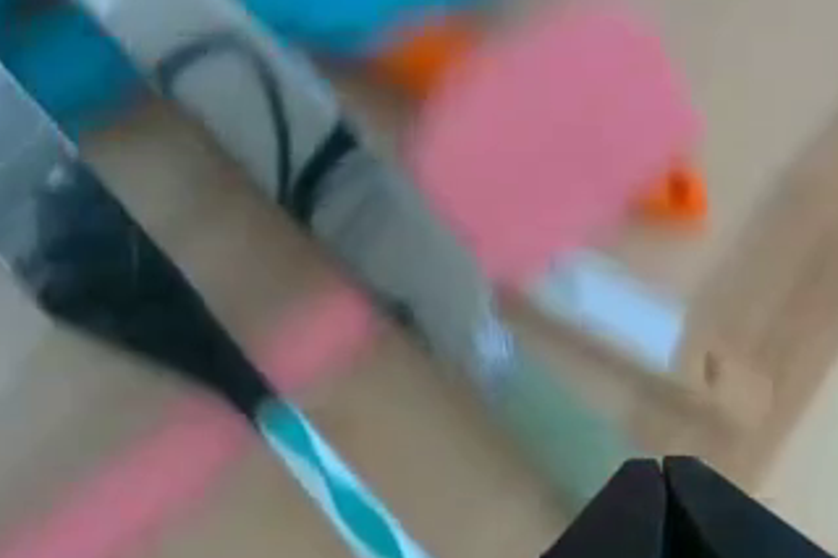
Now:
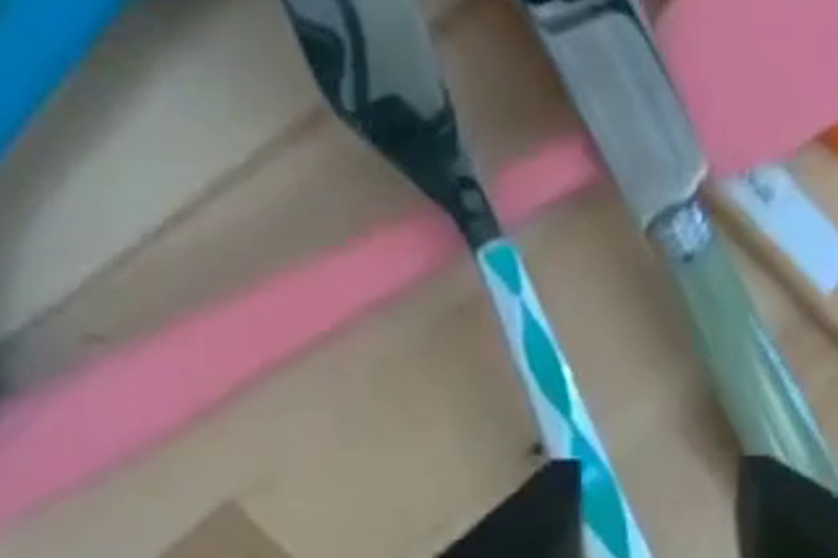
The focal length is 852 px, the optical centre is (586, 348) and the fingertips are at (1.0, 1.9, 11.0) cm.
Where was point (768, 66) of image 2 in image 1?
[533, 161]
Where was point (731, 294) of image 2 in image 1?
[549, 400]
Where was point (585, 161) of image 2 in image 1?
[362, 310]
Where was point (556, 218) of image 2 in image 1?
[342, 375]
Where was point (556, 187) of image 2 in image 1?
[335, 344]
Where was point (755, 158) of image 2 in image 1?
[548, 252]
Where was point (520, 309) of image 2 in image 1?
[325, 477]
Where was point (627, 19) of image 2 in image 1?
[377, 166]
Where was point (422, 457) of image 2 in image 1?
out of view
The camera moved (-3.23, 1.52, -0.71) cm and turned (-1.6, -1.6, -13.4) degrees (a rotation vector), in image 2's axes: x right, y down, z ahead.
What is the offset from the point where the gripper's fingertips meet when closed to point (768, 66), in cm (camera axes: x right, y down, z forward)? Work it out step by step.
Same point in image 1: (533, 161)
Lens distortion: small
Corrected for the turn = (533, 161) rotated by (1.6, 1.6, 13.4) degrees = (604, 132)
Shift in x = 604 − 768 = -164 px
Pixels from centre = 604 − 586 = 18 px
Depth = (focal length × move right − pixels from centre × move ahead) / shift = (852 × (-3.23) − 18 × (-0.71)) / (-164) = (-2751.96 − (-12.78)) / (-164) = -2739.18 / (-164) = 16.7 cm
Right of the camera = (x − centre x) × depth / focal length = (768 − 586) × 16.7 / 852 = 3.6 cm
Down from the camera = (y − centre y) × depth / focal length = (66 − 348) × 16.7 / 852 = -5.5 cm
Offset = (right, down, depth) − fingertips = (3.6, -5.5, 16.7) − (1.0, 1.9, 11.0) = (2.6, -7.4, 5.7) cm
Between the fingers? no
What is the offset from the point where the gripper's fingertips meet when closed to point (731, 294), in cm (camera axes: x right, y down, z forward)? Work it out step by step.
Same point in image 1: (549, 400)
Lens distortion: small
Corrected for the turn = (549, 400) rotated by (1.6, 1.6, 13.4) degrees = (564, 369)
Shift in x = 564 − 731 = -167 px
Pixels from centre = 564 − 586 = -22 px
Depth = (focal length × move right − pixels from centre × move ahead) / shift = (852 × (-3.23) − (-22) × (-0.71)) / (-167) = (-2751.96 − 15.62) / (-167) = -2767.58 / (-167) = 16.6 cm
Right of the camera = (x − centre x) × depth / focal length = (731 − 586) × 16.6 / 852 = 2.8 cm
Down from the camera = (y − centre y) × depth / focal length = (294 − 348) × 16.6 / 852 = -1.1 cm
Offset = (right, down, depth) − fingertips = (2.8, -1.1, 16.6) − (1.0, 1.9, 11.0) = (1.8, -3.0, 5.6) cm
Between the fingers? no
